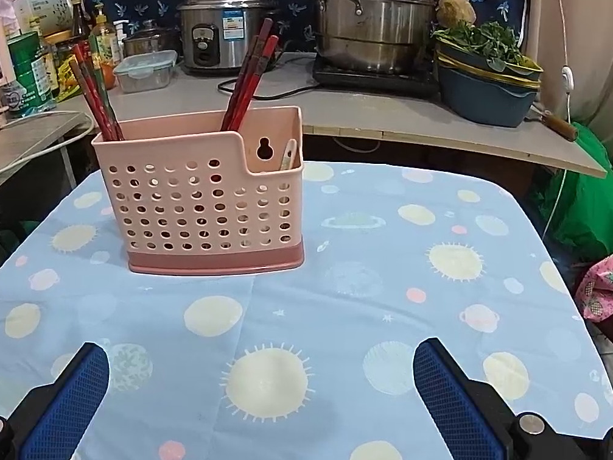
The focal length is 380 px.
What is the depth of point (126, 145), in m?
0.298
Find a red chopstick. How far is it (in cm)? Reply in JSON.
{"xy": [271, 42], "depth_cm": 29.7}
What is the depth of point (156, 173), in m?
0.315
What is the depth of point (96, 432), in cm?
24.1
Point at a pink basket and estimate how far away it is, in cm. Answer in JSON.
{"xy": [204, 198], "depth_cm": 32.9}
